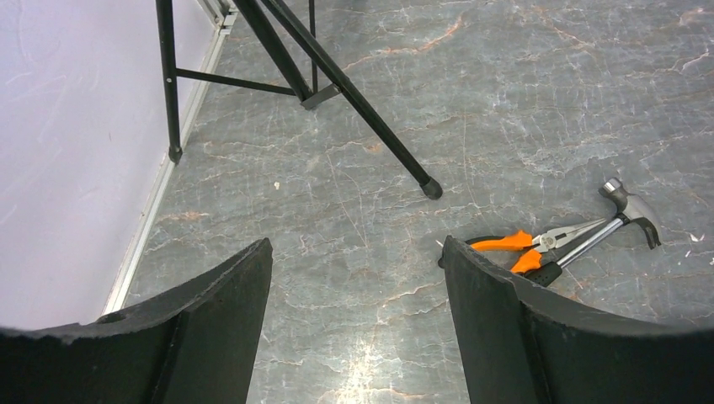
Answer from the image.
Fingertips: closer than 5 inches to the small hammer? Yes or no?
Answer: No
